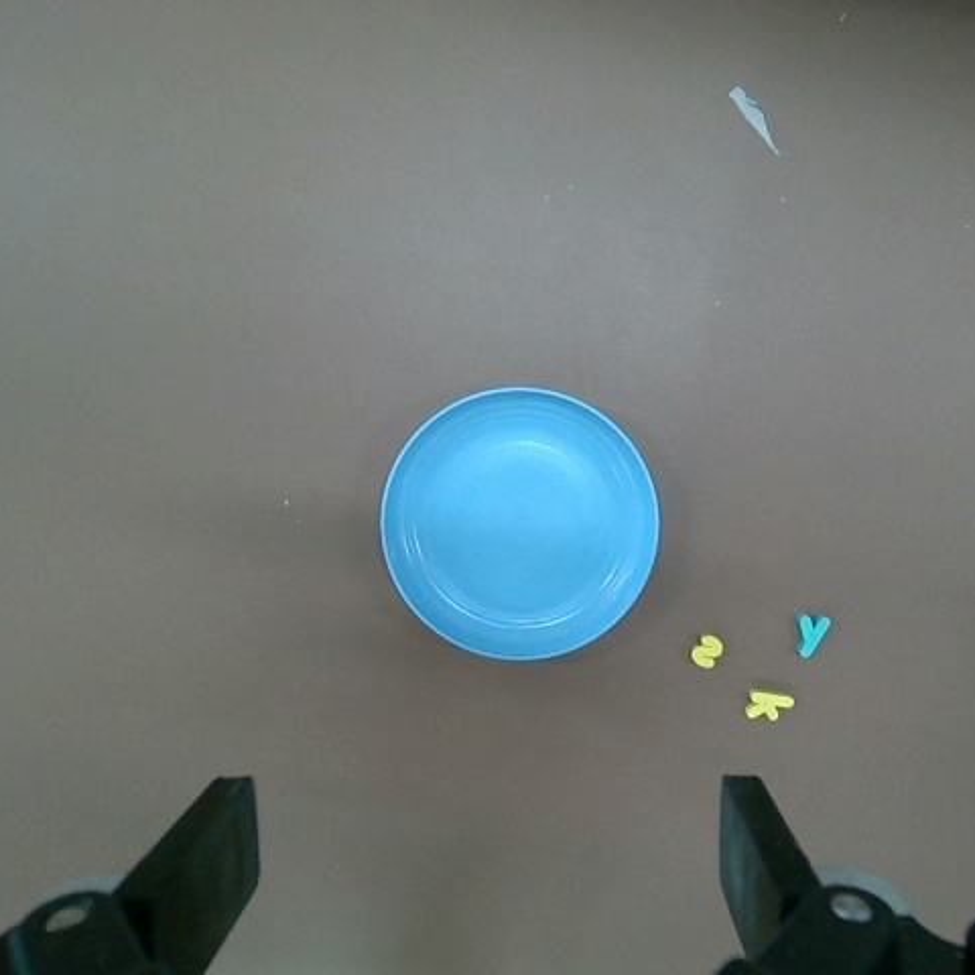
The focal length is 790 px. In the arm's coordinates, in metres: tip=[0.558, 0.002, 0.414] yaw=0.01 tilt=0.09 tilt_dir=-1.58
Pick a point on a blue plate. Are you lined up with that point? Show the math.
Blue plate: pixel (518, 508)
Where the gripper would land: (527, 481)
Offset right in the picture ≈ -0.006 m
Offset up in the picture ≈ -0.020 m
Picture right, in the arm's axes = (cos(yaw), sin(yaw)) = (cos(0.01), sin(0.01)) = (1.000, 0.010)
Picture up, in the arm's axes = (-sin(yaw), cos(yaw)) = (-0.010, 1.000)
Move = offset right × picture right + offset up × picture up = -0.006 × (1.000, 0.010) + (-0.020) × (-0.010, 1.000) = (-0.006, -0.020) m
New position = tip + move = (0.558, 0.002) + (-0.006, -0.020) = (0.552, -0.018) m
Distance to move = √((-0.006)² + (-0.020)²) = 0.021 m
Lined up (within 0.02 m)? 0.021 ≥ 0.02, so no
